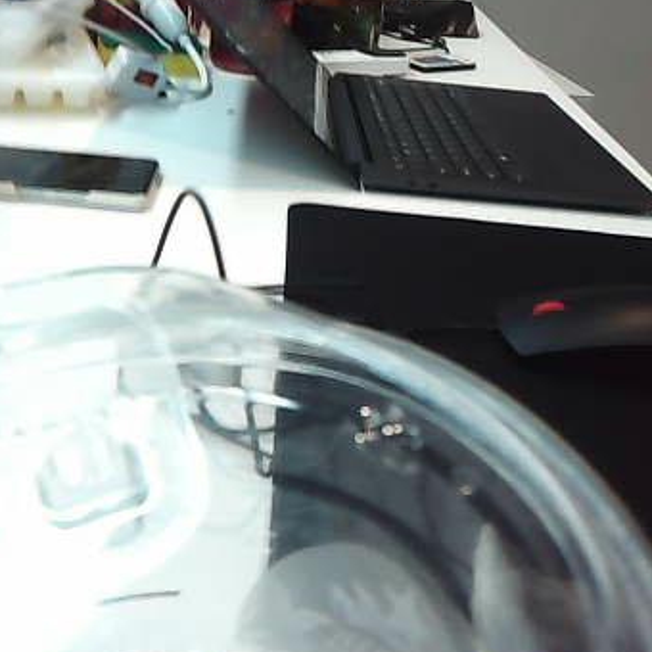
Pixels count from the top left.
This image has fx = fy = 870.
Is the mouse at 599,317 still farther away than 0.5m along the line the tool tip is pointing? Nope.
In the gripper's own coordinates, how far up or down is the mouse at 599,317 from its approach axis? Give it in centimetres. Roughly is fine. It's 16cm down.
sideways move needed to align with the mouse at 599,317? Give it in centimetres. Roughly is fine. I'd say 18cm to the right.
